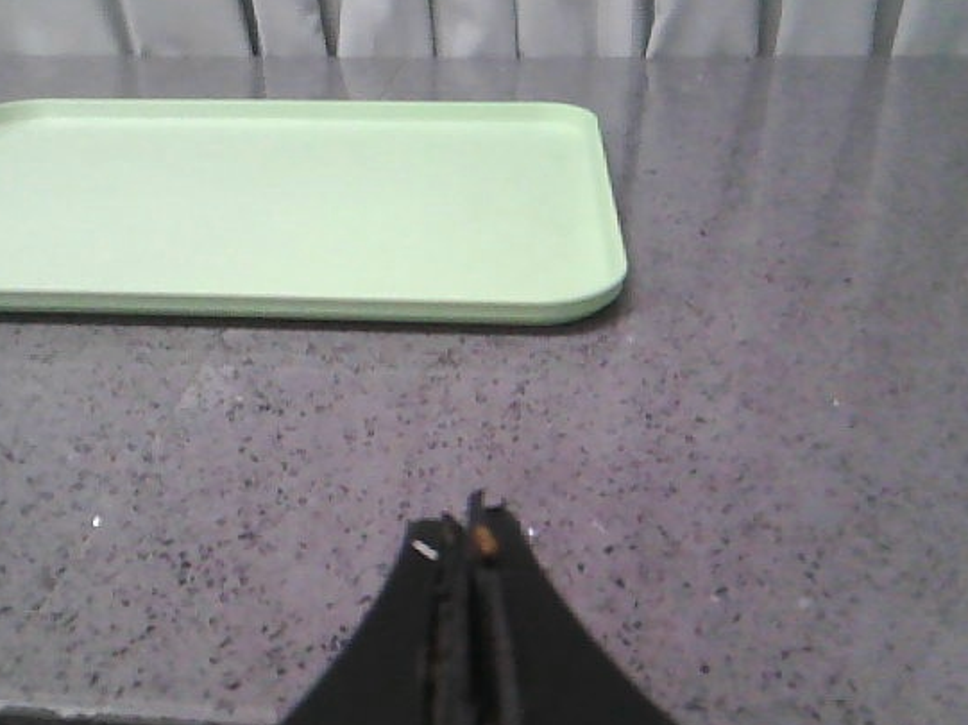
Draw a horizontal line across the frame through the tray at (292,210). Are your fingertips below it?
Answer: Yes
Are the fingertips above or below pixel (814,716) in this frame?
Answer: Above
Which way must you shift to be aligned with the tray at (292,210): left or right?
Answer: Left
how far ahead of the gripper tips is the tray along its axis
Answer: Approximately 31.6 cm
